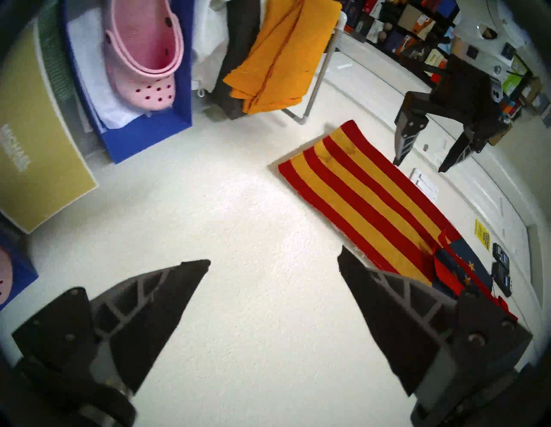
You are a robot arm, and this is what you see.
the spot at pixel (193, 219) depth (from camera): 38.8 cm
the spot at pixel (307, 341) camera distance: 33.4 cm
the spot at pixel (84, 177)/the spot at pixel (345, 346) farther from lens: The spot at pixel (345, 346)
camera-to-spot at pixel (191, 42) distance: 26.3 cm
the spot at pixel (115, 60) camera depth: 22.9 cm
